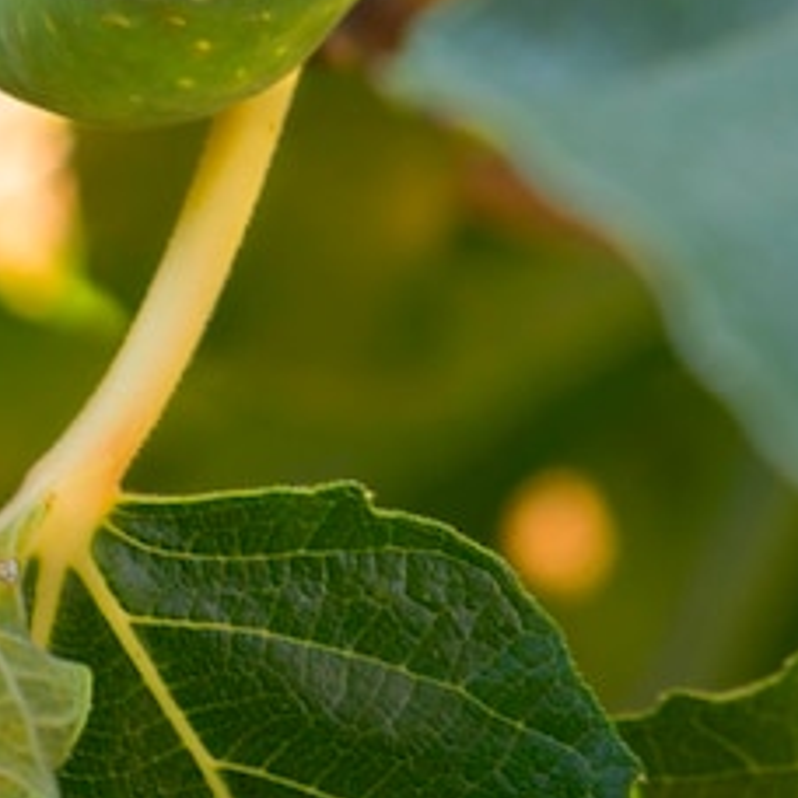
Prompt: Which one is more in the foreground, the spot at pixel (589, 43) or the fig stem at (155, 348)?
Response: the spot at pixel (589, 43)

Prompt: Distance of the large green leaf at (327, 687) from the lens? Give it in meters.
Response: about 0.413 m

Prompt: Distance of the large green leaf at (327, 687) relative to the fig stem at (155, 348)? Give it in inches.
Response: about 1.3 in

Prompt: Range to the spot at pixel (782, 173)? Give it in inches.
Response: about 11.9 in

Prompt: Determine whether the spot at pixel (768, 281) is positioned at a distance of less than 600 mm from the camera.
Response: yes

